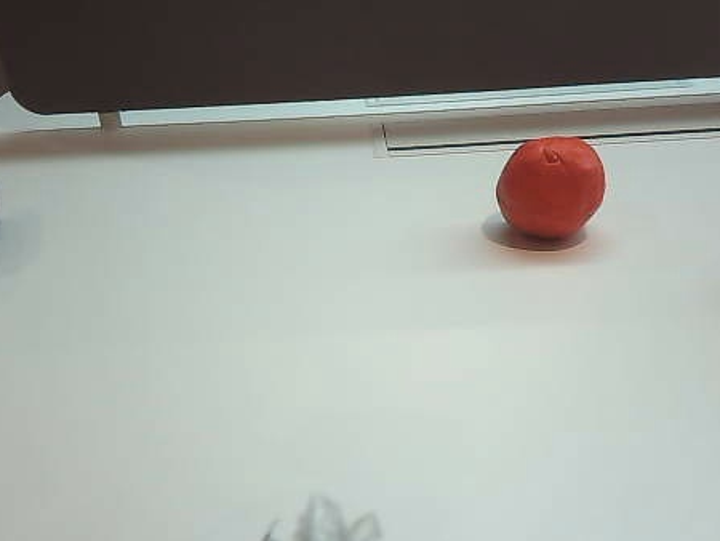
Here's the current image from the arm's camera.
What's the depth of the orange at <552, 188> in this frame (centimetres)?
The camera is 49.8 centimetres from the orange at <552, 188>.
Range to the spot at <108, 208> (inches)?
About 24.9 inches.
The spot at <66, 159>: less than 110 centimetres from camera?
Yes.
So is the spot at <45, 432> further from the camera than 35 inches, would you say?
No.
